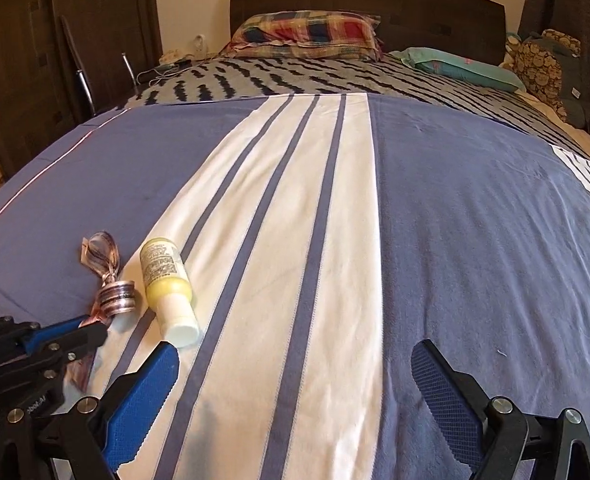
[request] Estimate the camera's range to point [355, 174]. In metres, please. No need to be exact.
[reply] 0.29 m
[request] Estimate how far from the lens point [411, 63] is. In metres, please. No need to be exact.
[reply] 0.95 m
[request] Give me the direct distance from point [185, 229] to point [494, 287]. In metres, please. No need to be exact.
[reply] 0.25 m
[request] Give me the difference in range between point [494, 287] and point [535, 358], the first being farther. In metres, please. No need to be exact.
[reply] 0.05 m
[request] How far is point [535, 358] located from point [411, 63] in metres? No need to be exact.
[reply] 1.18 m
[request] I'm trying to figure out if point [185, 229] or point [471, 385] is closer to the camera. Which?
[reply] Point [471, 385]
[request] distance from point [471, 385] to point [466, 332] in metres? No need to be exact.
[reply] 0.10 m
